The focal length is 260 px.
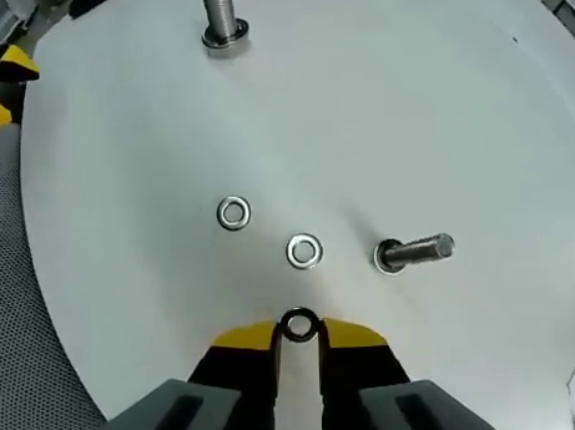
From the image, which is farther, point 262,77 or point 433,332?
point 262,77

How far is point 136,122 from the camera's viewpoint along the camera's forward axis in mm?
163

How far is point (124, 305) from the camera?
0.444 ft

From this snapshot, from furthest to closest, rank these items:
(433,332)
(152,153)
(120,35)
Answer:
(120,35) → (152,153) → (433,332)

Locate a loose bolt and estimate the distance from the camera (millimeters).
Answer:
[413, 252], 103 millimeters

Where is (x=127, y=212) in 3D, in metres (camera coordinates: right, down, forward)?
(-0.103, -0.001, 0.148)

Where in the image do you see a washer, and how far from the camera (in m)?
(299,324), 0.131 m

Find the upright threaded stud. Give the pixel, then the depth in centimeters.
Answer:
[220,11], 13.7 centimeters

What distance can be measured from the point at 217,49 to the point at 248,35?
1.02 inches

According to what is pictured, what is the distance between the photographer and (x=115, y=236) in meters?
0.145

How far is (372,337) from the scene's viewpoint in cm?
8.7

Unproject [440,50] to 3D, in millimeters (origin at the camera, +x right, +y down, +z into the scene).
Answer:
(145, -154, 181)

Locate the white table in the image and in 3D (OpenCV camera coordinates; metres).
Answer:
(434, 95), at (0.115, -0.093, 0.168)

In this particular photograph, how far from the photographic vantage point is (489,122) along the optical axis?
0.164m

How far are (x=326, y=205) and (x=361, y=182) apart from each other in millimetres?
26

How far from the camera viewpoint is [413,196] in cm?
15.0

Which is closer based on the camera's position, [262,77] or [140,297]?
[140,297]

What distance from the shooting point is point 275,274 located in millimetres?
140

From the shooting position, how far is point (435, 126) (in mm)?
161

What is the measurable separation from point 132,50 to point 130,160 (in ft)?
0.423

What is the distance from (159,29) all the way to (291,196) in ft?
0.721
